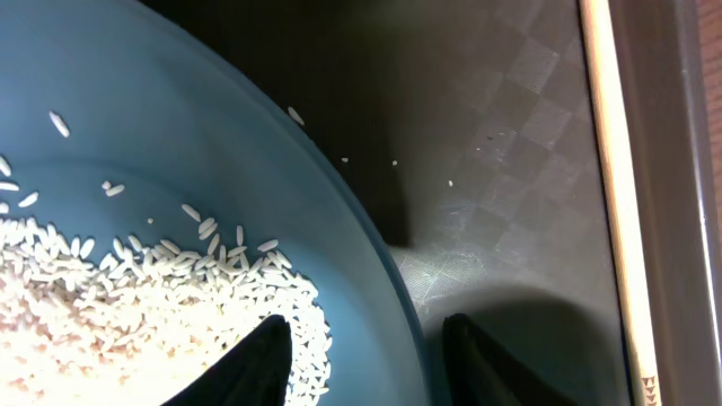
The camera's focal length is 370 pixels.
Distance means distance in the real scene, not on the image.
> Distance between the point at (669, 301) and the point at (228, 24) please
17 cm
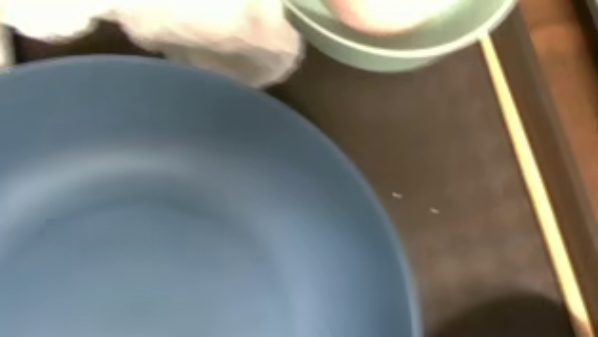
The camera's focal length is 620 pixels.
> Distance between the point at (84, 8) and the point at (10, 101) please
6 cm
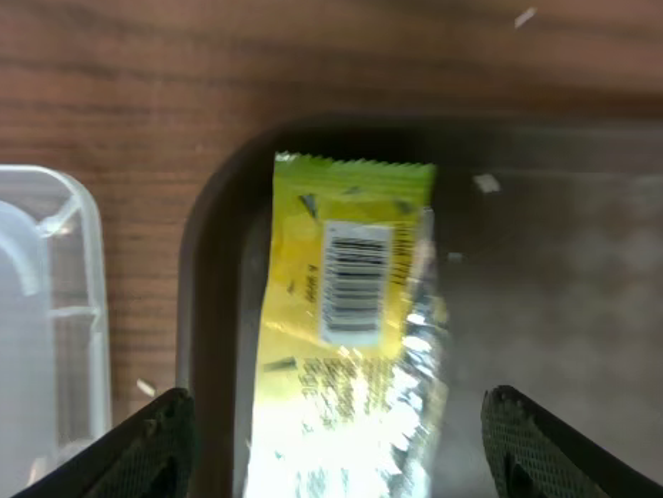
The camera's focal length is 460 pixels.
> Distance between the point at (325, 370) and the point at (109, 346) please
8 cm
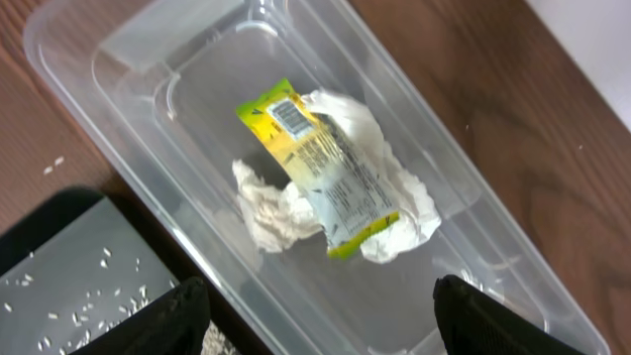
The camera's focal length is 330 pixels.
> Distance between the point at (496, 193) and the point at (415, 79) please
12 cm
